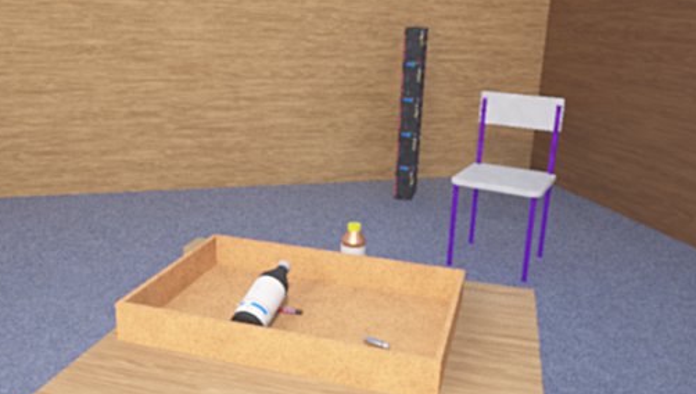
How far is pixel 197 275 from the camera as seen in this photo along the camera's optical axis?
1487 millimetres

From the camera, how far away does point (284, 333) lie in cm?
112.0

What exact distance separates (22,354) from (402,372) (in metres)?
1.831

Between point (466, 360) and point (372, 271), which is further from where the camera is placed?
point (372, 271)

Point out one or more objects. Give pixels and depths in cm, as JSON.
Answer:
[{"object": "bottle", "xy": [264, 297], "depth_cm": 124.2}]

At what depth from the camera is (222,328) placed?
1.150 metres

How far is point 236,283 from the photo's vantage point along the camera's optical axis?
1.477 metres

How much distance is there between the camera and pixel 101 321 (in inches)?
103.38

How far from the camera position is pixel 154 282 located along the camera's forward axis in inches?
51.42

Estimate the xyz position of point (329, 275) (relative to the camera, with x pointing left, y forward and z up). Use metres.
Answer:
(0.043, 1.505, -0.182)

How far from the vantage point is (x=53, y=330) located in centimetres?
253.3

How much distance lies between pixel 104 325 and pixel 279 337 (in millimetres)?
1723

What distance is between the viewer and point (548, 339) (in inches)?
104.60

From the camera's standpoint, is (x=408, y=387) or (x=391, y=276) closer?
(x=408, y=387)

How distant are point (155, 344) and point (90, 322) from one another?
1.584 m

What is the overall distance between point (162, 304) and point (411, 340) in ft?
1.693

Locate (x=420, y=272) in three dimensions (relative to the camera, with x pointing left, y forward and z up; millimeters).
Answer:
(-160, 1443, -168)
